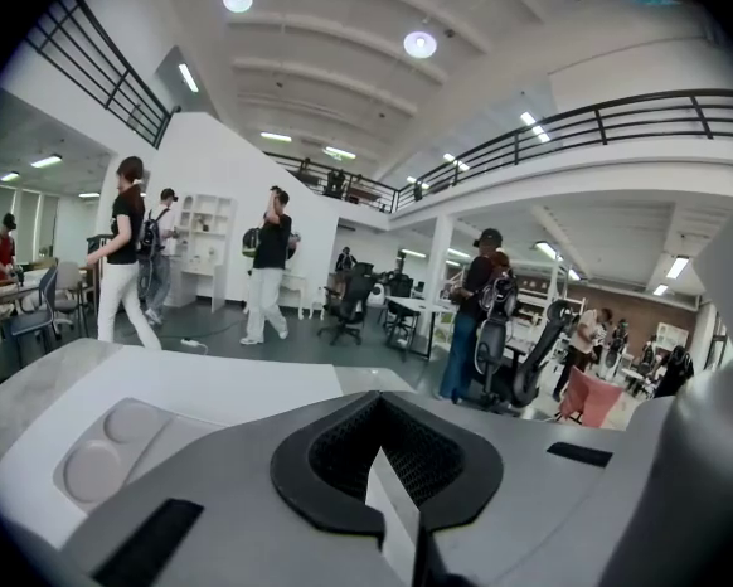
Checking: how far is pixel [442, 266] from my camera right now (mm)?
3337
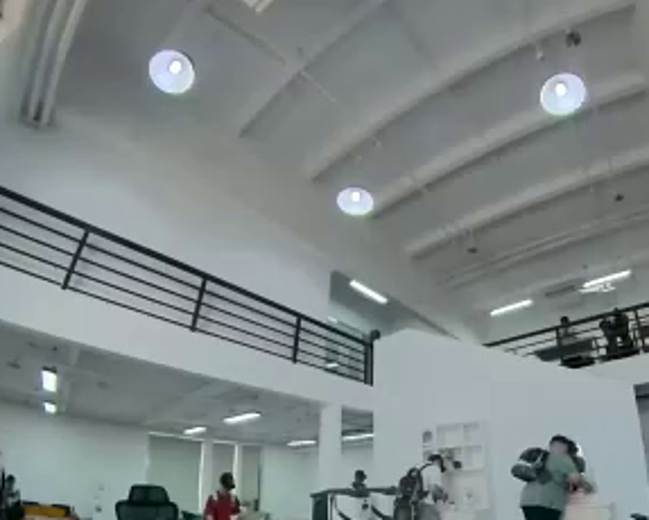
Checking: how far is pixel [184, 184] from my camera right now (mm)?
5053
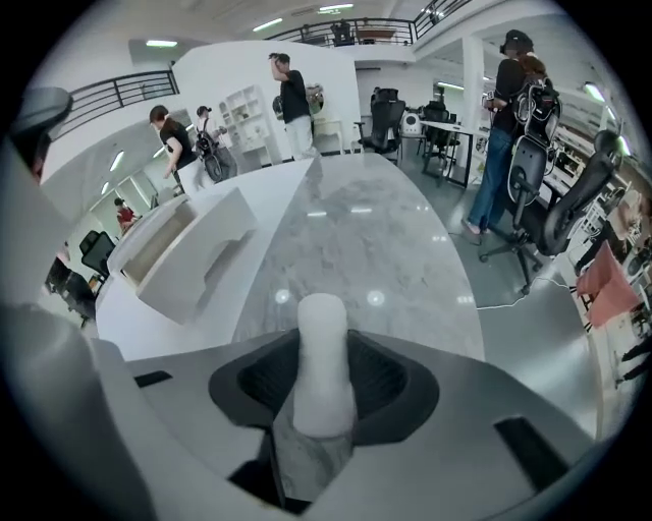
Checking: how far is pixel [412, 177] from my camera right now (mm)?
1559
